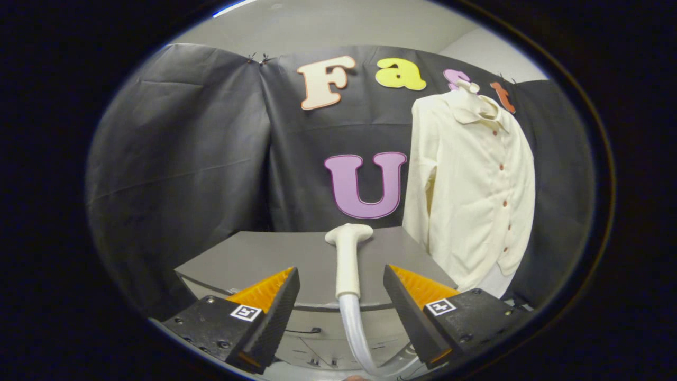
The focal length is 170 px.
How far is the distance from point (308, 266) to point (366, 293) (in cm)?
12.4

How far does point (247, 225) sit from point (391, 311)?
1.673 feet

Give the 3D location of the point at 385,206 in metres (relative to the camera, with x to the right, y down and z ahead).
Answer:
(0.178, 0.043, 0.691)

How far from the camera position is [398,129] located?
60.9 cm

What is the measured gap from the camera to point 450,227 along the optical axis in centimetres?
29.8

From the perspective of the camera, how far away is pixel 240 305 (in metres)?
0.065

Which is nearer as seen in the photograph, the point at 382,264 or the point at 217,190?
the point at 382,264

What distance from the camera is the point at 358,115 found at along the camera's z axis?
1.997 feet

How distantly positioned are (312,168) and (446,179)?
502 mm

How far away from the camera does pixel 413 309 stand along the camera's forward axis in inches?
2.76

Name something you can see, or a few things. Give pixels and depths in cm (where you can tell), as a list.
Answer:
- grey table (254, 259): 30.5 cm
- translucent hose (358, 334)
- garment steamer (347, 259): 24.9 cm
- cream button-up shirt (475, 186): 28.6 cm

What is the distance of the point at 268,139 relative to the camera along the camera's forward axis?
57.2 centimetres

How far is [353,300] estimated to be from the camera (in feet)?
0.569

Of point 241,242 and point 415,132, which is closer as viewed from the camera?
point 415,132

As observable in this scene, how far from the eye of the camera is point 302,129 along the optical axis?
633 mm

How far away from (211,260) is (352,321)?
0.331 meters

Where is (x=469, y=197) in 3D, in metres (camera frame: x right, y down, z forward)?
(0.263, -0.001, 0.289)

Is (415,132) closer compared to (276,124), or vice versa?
(415,132)
